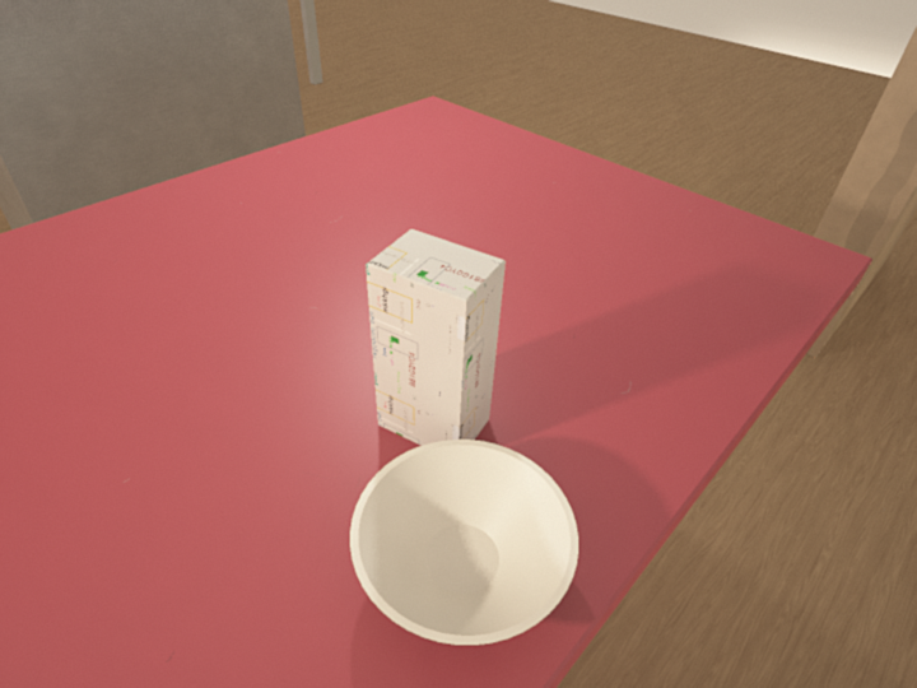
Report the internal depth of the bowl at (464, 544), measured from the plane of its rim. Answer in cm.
2.9 cm
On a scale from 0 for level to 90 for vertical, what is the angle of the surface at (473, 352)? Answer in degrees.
90 degrees
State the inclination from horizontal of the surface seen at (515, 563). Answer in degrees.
39 degrees
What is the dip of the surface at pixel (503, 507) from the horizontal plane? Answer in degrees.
40 degrees
